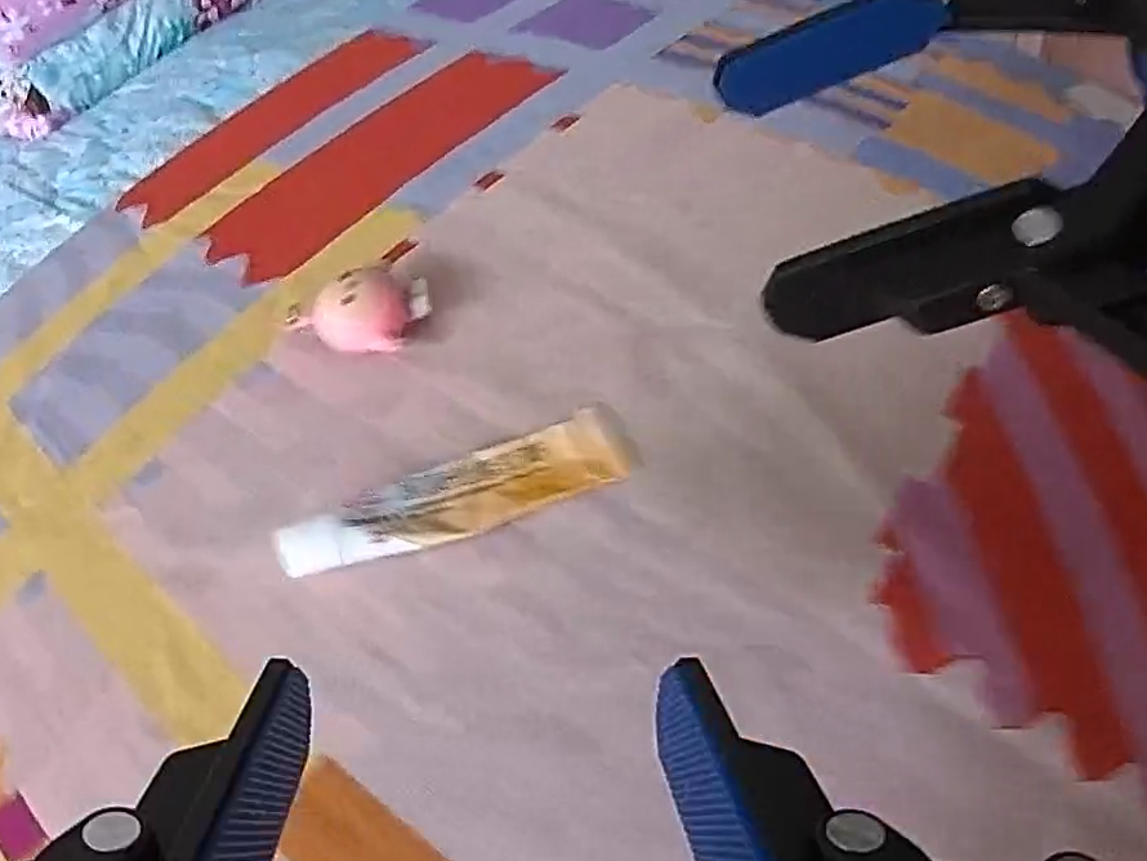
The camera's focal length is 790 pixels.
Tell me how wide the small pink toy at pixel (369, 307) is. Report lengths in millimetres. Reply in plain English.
The small pink toy at pixel (369, 307): about 26 mm.
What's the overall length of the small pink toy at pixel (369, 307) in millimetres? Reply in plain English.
38 mm.
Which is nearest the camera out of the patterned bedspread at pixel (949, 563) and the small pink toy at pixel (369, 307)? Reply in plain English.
The patterned bedspread, by the look of it.
